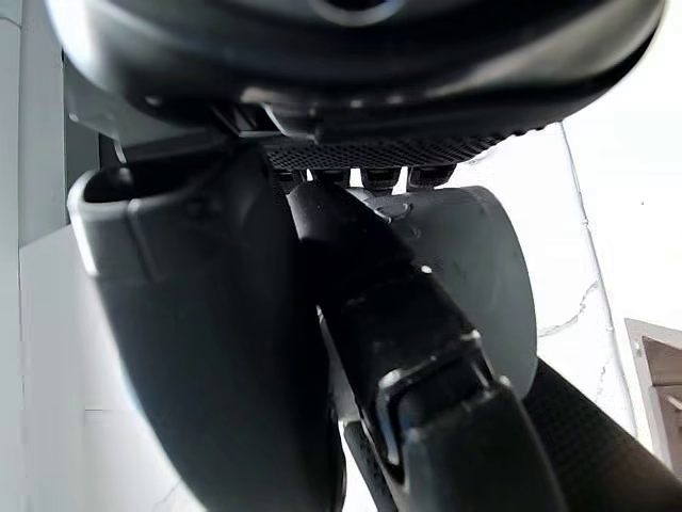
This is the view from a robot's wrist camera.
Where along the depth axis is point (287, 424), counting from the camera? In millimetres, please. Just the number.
63

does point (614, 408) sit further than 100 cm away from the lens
No.

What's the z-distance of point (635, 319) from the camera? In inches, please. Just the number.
20.7

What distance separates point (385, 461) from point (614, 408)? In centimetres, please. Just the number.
80.9

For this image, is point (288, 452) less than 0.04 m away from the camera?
No.

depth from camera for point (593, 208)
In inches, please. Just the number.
24.6

